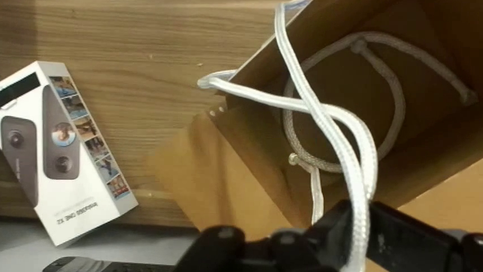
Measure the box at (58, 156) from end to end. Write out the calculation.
True size ≈ 22.6 cm
Opposite edges: (14, 74), (96, 226)
Size in the image = √((96 - 14)² + (226 - 74)²) = 173 px
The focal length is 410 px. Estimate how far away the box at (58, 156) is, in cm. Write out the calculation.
Distance from the camera = focal length · true size / size in the image = 410 · 22.6 / 173 = 53.6 cm
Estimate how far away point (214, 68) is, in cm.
57.6
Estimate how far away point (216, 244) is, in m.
0.116
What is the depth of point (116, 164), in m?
0.609
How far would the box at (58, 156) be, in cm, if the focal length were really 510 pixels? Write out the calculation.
Distance from the camera = focal length · true size / size in the image = 510 · 22.6 / 173 = 66.6 cm
